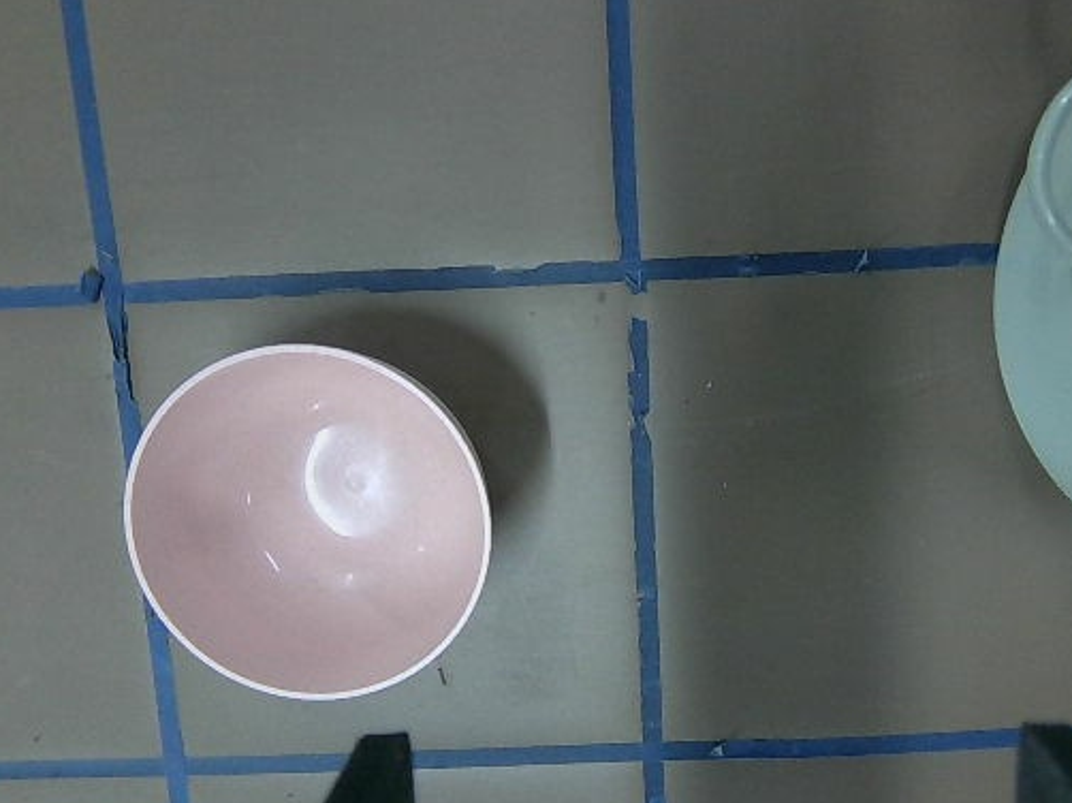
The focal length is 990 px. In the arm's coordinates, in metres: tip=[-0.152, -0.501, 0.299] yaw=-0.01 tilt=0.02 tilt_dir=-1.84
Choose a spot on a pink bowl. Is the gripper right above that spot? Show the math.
Pink bowl: at (310, 526)
Where the gripper would land: (666, 437)
Offset right in the picture: about -0.165 m
Offset up in the picture: about -0.037 m
Picture right, in the arm's axes = (cos(yaw), sin(yaw)) = (cos(-0.01), sin(-0.01)) = (1.000, -0.010)
Picture up, in the arm's axes = (-sin(yaw), cos(yaw)) = (0.010, 1.000)
Move = offset right * picture right + offset up * picture up = -0.165 * (1.000, -0.010) + (-0.037) * (0.010, 1.000) = (-0.165, -0.035) m
Goal = tip + move = (-0.152, -0.501) + (-0.165, -0.035) = (-0.317, -0.536) m
Length of the move = sqrt((-0.165)^2 + (-0.035)^2) = 0.169 m
Lined up (within 0.02 m)? 0.169 >= 0.02, so no
